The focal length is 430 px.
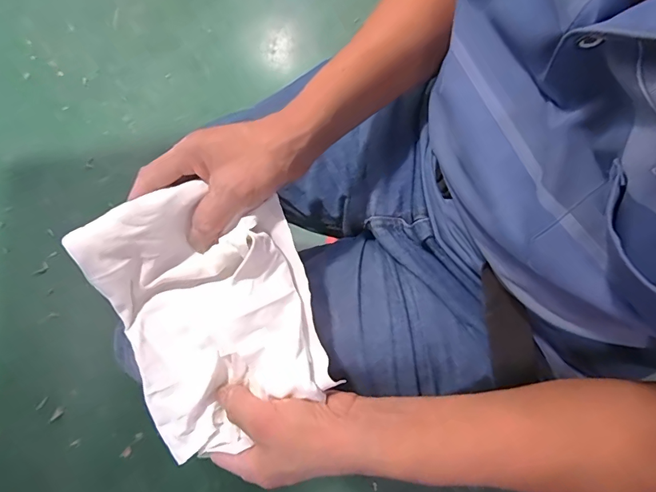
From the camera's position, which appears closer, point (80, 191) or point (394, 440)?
point (394, 440)

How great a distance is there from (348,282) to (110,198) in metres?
0.911

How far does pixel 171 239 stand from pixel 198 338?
0.266 feet

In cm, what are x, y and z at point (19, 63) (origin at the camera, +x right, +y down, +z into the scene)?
(-84.4, -49.8, 116.4)

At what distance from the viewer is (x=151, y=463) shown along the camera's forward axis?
835 millimetres

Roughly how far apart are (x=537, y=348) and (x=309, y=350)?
0.178m

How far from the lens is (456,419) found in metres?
0.289

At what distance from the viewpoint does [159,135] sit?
114.8 cm

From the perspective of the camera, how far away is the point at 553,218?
242 mm

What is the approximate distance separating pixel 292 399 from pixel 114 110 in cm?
108.5

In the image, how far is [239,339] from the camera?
0.316m

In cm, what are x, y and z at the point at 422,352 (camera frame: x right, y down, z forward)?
(7.7, 8.6, 34.3)

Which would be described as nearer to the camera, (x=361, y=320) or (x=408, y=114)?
(x=361, y=320)

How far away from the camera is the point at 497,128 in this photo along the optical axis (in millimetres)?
262

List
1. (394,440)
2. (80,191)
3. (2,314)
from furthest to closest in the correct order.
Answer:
(80,191) → (2,314) → (394,440)

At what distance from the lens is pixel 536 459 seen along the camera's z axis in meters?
0.272

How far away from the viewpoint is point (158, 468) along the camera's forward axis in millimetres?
830

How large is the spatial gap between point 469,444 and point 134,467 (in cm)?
79.2

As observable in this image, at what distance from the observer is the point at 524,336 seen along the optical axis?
0.331 meters

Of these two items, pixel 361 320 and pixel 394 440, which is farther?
pixel 361 320

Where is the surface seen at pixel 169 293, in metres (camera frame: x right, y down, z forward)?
(-0.128, 0.038, 0.343)

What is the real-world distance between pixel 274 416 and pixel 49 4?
1422mm

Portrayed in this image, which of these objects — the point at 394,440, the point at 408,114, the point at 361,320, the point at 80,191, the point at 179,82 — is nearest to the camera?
the point at 394,440
